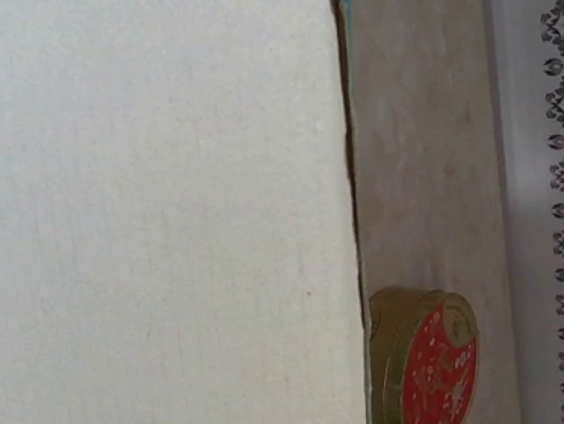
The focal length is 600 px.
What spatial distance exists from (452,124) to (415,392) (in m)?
0.194

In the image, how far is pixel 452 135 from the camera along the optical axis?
41.2 centimetres

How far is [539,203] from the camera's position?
0.486 metres

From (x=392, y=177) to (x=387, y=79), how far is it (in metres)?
0.057

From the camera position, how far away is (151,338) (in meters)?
0.106

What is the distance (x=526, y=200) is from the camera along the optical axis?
0.491 meters

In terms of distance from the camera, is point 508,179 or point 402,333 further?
point 508,179

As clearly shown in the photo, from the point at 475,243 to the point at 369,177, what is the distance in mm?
155

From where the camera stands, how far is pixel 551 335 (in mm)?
519

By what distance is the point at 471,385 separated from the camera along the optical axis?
1.191 feet

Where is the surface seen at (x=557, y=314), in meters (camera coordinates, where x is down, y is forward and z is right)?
(0.092, 0.509, 0.249)

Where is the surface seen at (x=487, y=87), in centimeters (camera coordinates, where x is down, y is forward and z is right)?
(-9.7, 45.1, 16.0)

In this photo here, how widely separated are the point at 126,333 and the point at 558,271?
472 mm

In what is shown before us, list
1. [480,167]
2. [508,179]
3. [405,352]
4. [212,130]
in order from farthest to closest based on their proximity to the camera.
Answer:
1. [508,179]
2. [480,167]
3. [405,352]
4. [212,130]

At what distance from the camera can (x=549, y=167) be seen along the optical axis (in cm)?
47.1

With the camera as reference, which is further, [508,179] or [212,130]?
[508,179]

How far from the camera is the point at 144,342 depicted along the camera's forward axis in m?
0.107

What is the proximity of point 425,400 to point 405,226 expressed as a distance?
108 mm

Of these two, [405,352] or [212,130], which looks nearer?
[212,130]

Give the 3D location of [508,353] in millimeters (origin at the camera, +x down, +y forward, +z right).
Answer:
(128, 513, 205)

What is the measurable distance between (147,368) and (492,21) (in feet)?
1.434

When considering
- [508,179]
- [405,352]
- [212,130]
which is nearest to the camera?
[212,130]

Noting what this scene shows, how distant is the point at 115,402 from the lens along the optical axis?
0.112 metres
